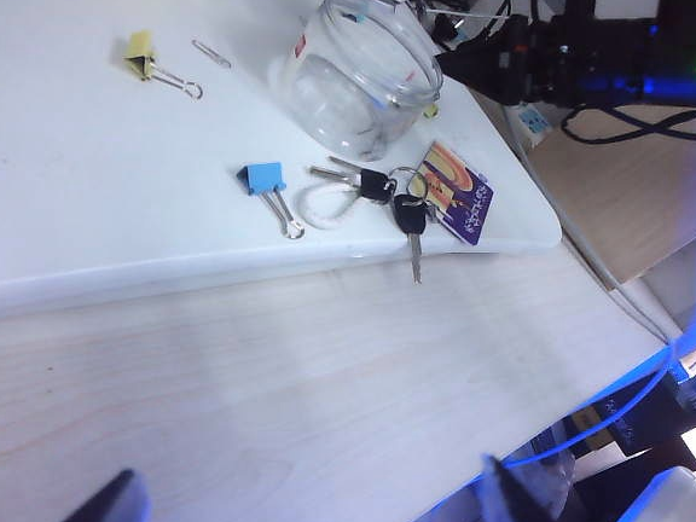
- What's the distance to the blue binder clip at (262, 179) from the camera position? A rough figure will do.
- roughly 312 mm
- What's the distance to the surface at (127, 418) from the camera position? A rough figure will do.
- roughly 262 mm
- What's the distance to the surface at (679, 290) from the camera position? A rough figure will do.
- roughly 705 mm
- What's the distance to the surface at (487, 156) from the camera position? A rough figure will do.
- roughly 534 mm
- What's the distance to the surface at (467, 315) from the camera position? A rough figure will do.
- roughly 463 mm
- What's the distance to the surface at (659, 463) from the camera position? A rough figure will do.
- roughly 1516 mm
